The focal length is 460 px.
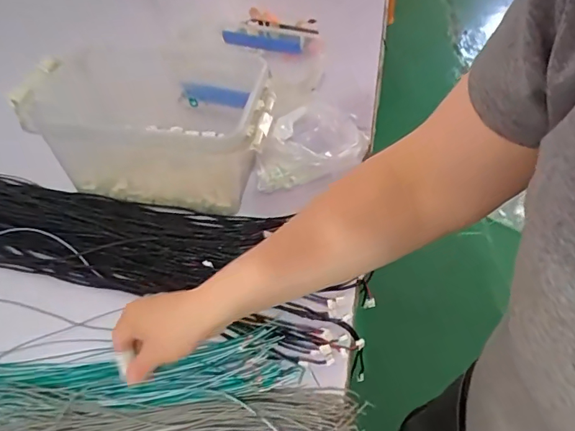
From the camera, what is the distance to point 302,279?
0.37 metres

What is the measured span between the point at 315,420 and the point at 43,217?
1.262ft

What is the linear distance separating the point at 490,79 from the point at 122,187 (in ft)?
1.55

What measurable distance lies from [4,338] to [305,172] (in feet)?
1.33

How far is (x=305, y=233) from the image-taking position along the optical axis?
363 mm

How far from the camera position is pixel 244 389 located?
0.44 metres

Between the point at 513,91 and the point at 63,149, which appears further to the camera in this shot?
the point at 63,149

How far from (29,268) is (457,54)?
2153 mm

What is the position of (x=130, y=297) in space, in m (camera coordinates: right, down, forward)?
(-0.177, 0.093, 0.514)

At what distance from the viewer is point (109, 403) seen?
43.5 cm

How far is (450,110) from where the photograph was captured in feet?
1.04

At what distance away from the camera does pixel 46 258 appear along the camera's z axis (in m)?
0.53

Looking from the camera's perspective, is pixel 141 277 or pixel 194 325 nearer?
pixel 194 325

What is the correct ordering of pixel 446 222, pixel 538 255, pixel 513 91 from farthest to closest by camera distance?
pixel 446 222 > pixel 513 91 > pixel 538 255

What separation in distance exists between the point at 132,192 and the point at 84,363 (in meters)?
0.22

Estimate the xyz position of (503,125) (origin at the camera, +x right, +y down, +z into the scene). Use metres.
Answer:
(0.121, -0.050, 0.256)

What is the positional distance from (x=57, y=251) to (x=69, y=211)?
2.01 inches

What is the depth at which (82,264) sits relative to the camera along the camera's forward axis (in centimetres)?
52.8

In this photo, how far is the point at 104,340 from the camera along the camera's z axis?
1.586 ft

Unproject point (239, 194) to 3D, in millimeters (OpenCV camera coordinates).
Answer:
(-67, -29, 645)

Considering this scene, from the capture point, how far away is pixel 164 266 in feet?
1.74

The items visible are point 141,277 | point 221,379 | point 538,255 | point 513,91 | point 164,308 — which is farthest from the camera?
point 141,277

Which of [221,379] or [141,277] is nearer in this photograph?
[221,379]
